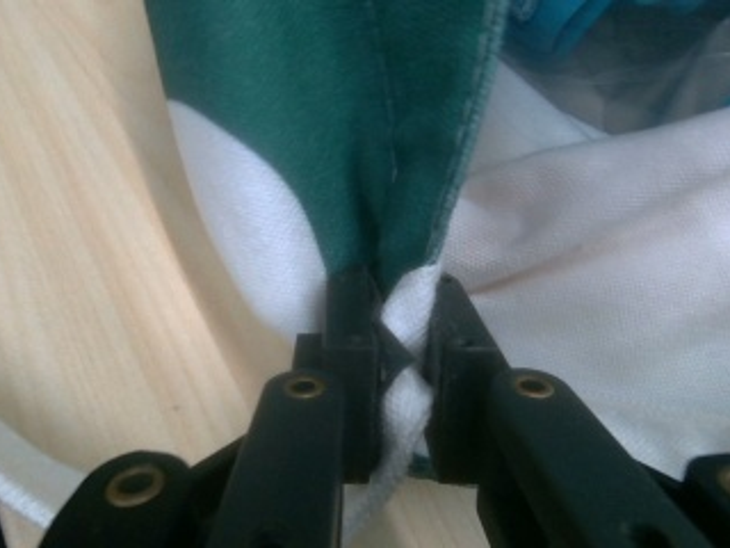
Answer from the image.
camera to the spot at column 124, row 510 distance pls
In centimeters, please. 5.2 cm or so.
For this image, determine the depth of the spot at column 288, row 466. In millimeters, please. I'd estimate 56 mm.
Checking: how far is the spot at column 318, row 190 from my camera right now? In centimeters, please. The depth is 10.9 cm.
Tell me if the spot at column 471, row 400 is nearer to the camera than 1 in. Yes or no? no
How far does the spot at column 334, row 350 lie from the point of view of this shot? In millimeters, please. Estimated at 77 mm.
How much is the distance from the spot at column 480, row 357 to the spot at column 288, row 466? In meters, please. About 0.035 m.
